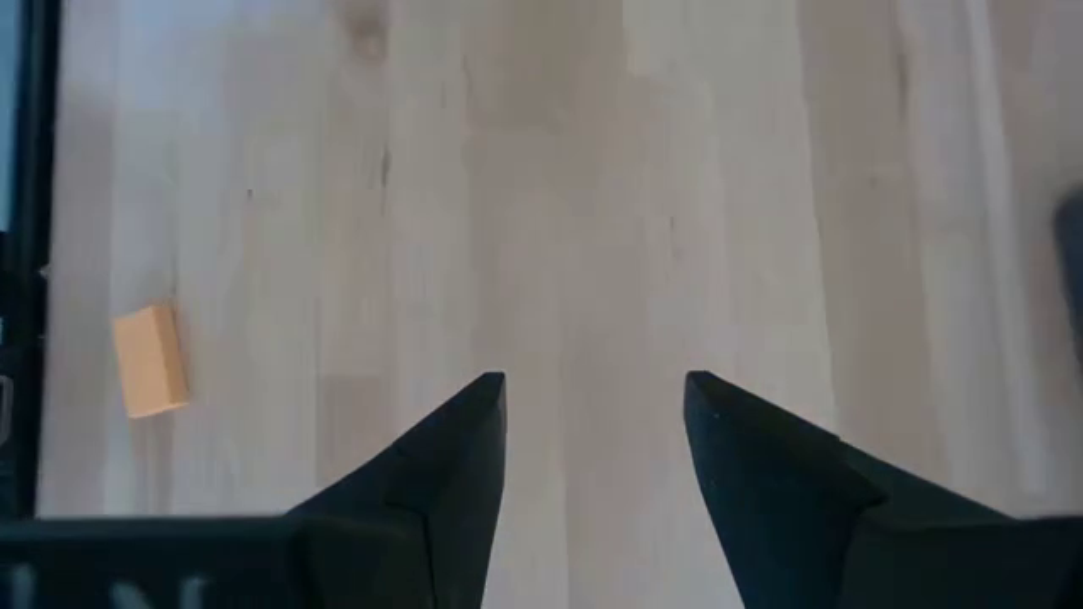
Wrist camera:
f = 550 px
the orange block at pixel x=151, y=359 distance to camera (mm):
323
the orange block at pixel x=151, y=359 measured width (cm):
4
